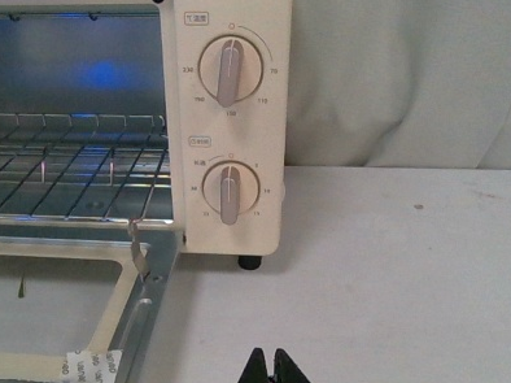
how far forward must the claw go to be level with the knob near (231, 60)
I need it in cm. Just the number.
Answer: 21.7
